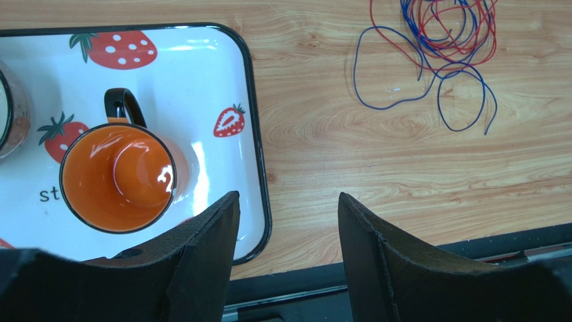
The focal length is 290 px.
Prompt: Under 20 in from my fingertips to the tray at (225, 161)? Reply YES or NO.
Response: YES.

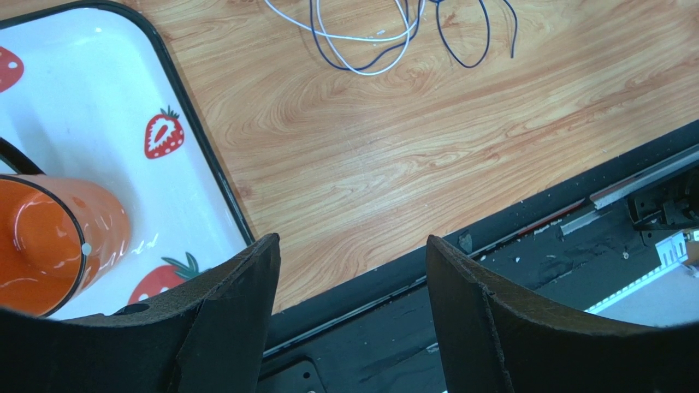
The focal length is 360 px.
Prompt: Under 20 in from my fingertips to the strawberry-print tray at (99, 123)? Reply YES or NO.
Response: YES.

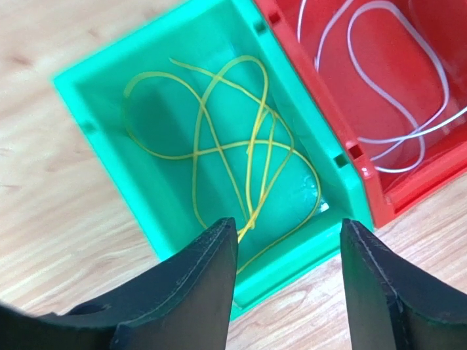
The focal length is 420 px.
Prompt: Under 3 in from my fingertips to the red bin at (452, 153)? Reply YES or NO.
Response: NO.

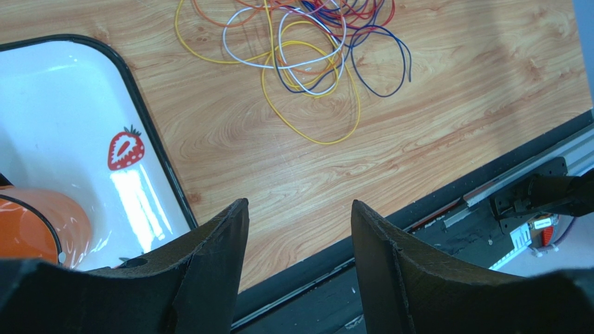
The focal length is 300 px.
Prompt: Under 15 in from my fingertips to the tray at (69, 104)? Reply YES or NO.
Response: YES.

